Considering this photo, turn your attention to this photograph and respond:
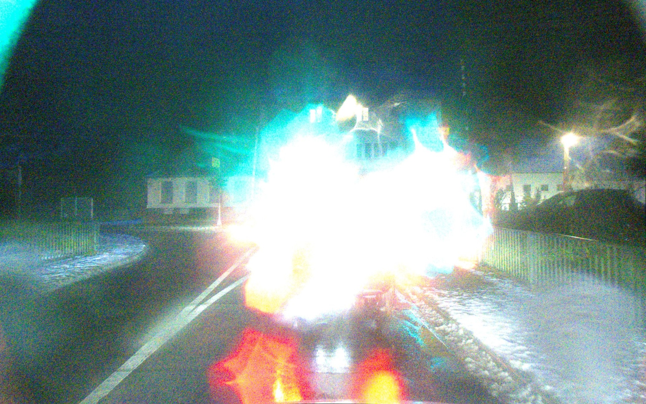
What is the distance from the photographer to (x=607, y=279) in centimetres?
675

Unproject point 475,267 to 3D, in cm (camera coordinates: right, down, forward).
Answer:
(335, 149, 1237)

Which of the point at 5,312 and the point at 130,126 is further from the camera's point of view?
the point at 130,126

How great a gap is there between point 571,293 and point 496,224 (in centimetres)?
428

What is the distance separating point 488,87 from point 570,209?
4.14 meters

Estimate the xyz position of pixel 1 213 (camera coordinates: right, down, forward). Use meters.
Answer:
(-12.57, 0.53, 20.91)

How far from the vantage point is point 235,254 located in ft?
55.4

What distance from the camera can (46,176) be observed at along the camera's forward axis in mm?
59820

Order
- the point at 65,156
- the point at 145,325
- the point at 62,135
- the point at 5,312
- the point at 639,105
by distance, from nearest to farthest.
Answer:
the point at 145,325 < the point at 5,312 < the point at 639,105 < the point at 65,156 < the point at 62,135

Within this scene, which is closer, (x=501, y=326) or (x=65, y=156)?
(x=501, y=326)

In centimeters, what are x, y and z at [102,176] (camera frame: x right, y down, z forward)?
(-2539, -238, 6111)

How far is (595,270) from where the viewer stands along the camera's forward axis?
710cm

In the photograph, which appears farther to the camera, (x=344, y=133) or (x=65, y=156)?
(x=65, y=156)

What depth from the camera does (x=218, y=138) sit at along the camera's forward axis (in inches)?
2785

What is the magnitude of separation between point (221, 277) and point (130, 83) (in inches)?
2743

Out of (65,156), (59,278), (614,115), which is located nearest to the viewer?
(59,278)

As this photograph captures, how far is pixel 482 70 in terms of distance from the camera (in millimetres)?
11540

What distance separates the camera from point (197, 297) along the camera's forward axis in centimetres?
911

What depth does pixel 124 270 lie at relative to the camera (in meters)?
13.3

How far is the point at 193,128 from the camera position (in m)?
65.1

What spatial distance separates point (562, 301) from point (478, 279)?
102 inches

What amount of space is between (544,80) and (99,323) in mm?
9628

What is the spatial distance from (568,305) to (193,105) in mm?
64291
